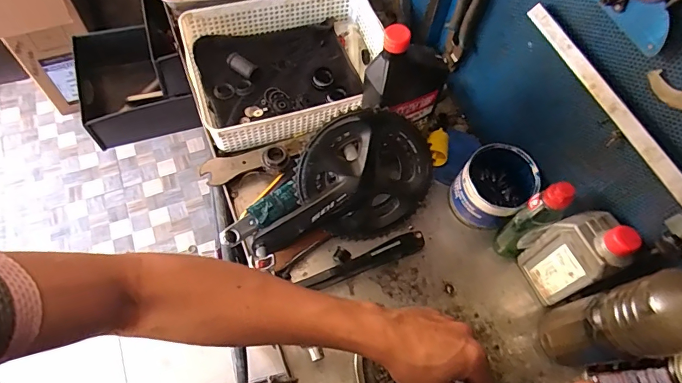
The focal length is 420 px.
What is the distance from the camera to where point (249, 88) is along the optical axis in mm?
726

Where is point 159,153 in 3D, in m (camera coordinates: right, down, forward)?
(-0.708, -0.150, 1.650)

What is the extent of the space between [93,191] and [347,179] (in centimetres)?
135.5

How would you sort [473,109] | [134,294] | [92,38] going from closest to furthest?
[134,294] < [473,109] < [92,38]

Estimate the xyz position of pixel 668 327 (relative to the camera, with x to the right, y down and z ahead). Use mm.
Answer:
(296, 123, 381)

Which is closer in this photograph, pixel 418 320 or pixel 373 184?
pixel 418 320

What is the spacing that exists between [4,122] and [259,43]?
1479mm

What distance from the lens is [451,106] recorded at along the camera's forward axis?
29.88 inches

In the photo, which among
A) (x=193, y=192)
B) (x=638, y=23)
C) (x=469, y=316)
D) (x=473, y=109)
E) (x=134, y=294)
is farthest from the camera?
(x=193, y=192)

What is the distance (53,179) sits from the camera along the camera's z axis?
1.597 metres

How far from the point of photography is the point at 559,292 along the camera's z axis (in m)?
0.553

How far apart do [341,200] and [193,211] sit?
1137 millimetres

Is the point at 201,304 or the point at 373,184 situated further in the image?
the point at 373,184

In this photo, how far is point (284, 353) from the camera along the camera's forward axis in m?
0.552

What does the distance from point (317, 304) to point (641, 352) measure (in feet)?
1.066

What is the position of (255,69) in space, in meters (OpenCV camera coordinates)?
(-0.148, -0.212, 0.733)

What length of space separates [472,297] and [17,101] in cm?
192.5

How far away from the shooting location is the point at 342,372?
542mm

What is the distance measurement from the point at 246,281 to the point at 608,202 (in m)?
0.440

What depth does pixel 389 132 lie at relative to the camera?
573 millimetres

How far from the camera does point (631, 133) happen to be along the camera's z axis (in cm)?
43.2

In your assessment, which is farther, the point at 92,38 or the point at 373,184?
the point at 92,38

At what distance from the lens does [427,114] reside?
61.5 cm
